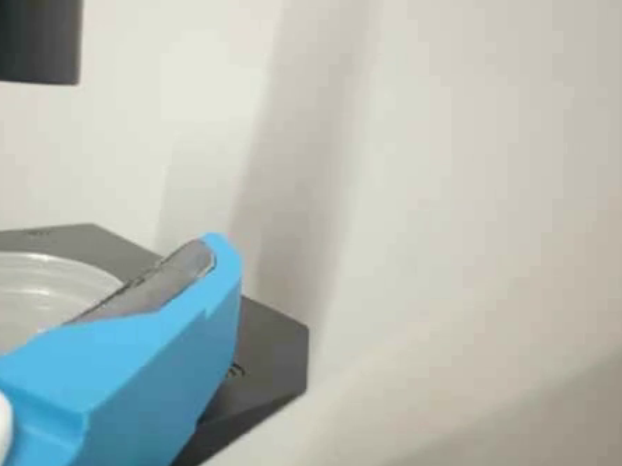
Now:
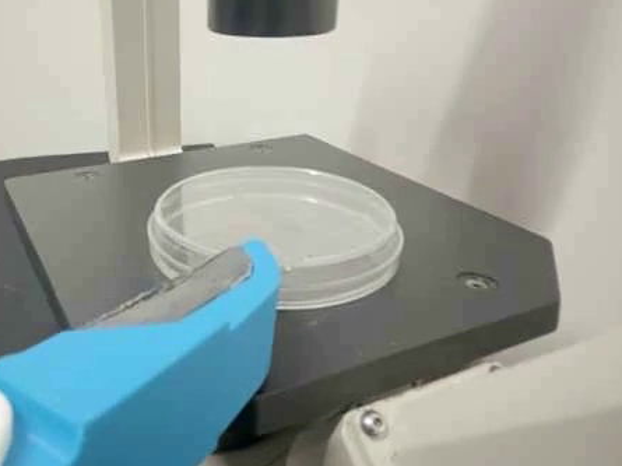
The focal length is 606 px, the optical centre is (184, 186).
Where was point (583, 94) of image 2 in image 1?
[369, 101]
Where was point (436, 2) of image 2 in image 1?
[236, 6]
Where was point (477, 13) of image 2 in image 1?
[273, 17]
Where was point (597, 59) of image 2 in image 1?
[381, 64]
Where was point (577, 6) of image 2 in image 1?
[363, 9]
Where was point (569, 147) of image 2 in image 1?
[357, 156]
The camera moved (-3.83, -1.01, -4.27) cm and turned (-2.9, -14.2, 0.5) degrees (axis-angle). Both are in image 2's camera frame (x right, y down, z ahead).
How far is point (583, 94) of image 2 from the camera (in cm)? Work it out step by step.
Match in image 1: (369, 101)
Lens distortion: too large to triangulate
Estimated depth: about 28.9 cm
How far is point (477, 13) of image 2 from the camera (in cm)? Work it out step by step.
Match in image 1: (273, 17)
Lens distortion: small
Without the rotation = (273, 17) rotated by (2.9, 14.2, -0.5) degrees = (437, -32)
Shift in y = -32 - 13 = -45 px
Pixels from centre = -32 - 186 = -218 px
Depth = (focal length * move down - pixels from centre * move ahead) / shift = (606 * (-1.01) - (-218) * (-4.27)) / (-45) = (-612.06 - 930.86) / (-45) = -1542.92 / (-45) = 34.3 cm
